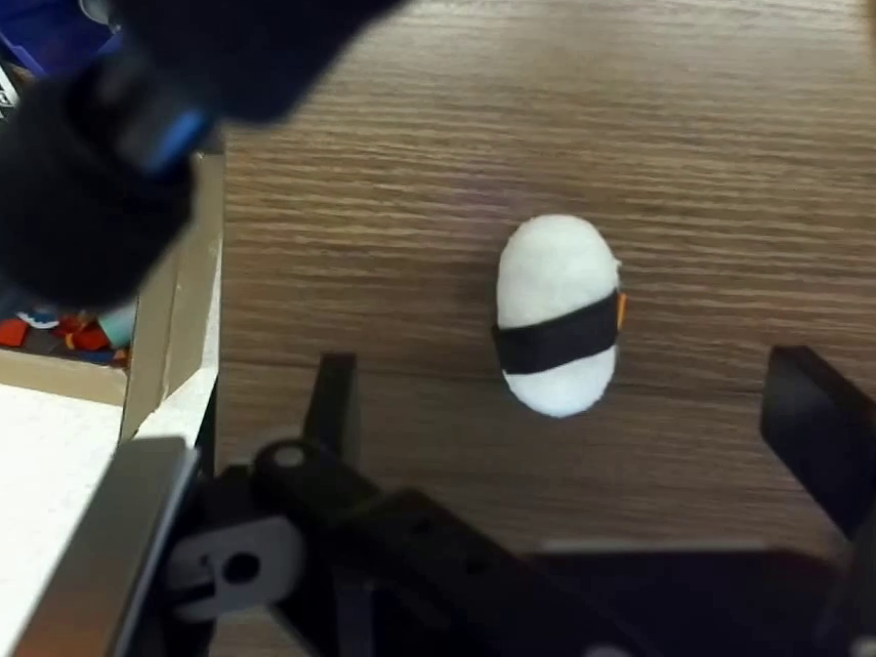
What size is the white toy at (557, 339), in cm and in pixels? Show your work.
True size ≈ 5.7 cm
Opposite edges: (553, 417), (564, 215)
Size in the image = sqrt((564 - 553)^2 + (417 - 215)^2) = 202 px
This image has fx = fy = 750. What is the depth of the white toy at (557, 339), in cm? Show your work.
Depth = focal length * true size / size in the image = 750 * 5.7 / 202 = 21.2 cm
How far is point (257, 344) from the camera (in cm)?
23.1
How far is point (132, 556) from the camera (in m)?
0.09
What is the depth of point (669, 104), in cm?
21.6
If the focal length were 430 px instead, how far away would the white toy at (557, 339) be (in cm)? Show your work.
Depth = focal length * true size / size in the image = 430 * 5.7 / 202 = 12.1 cm
